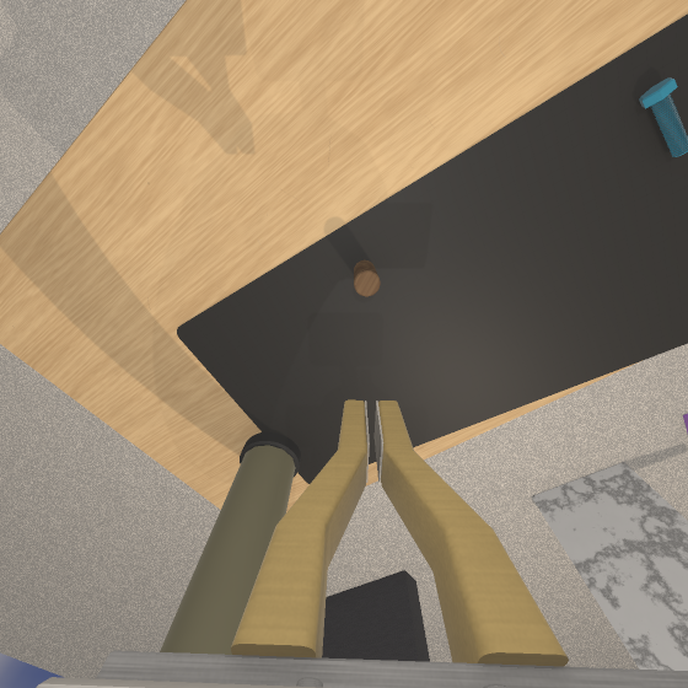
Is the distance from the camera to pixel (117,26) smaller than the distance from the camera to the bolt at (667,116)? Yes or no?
No.
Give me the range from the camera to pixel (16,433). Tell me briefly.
136 centimetres, roughly.
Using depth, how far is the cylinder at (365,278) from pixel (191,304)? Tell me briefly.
Roughly 22 centimetres in a straight line.
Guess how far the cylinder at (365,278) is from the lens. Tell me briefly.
Close to 26 centimetres.
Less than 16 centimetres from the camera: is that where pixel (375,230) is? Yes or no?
No.
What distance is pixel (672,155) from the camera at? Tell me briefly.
Pixel (672,155) sits about 26 centimetres away.
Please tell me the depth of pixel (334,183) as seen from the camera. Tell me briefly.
28 centimetres, roughly.
